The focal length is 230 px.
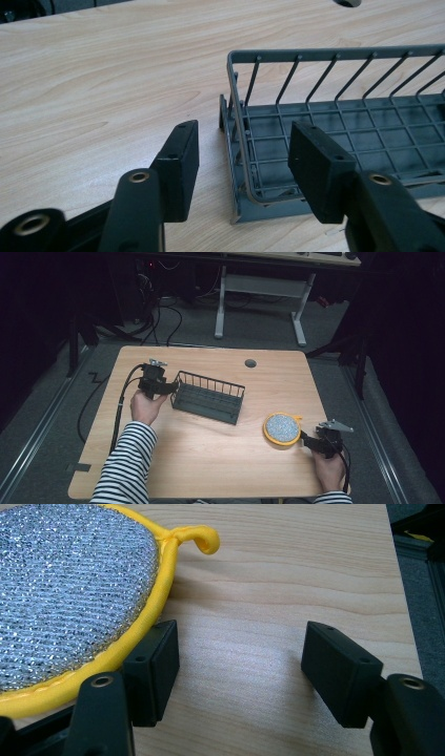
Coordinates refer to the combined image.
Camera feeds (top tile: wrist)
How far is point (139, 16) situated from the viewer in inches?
11.75

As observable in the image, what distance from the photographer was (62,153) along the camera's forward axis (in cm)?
20.8

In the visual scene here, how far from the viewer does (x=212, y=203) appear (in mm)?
198

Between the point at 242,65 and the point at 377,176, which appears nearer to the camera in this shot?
the point at 377,176

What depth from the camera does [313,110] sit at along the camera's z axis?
22.9 centimetres

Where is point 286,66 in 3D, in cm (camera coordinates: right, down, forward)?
(7.7, -7.2, 27.6)

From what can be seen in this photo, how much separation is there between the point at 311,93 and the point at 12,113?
294mm

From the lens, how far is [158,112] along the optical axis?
0.772 feet

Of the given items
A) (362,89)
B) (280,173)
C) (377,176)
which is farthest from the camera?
(362,89)

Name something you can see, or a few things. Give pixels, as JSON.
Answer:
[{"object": "grey wire rack", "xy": [337, 138]}]

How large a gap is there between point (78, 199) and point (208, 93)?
157 millimetres

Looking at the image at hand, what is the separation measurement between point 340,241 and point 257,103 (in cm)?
14.9

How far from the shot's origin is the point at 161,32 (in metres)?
0.288

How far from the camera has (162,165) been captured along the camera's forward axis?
75 mm

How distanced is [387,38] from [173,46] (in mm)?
291

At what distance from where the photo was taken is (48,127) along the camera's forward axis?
219 mm

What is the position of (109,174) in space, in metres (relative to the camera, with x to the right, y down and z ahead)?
(-0.101, 0.043, 0.202)

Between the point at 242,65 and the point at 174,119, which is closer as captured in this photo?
the point at 174,119
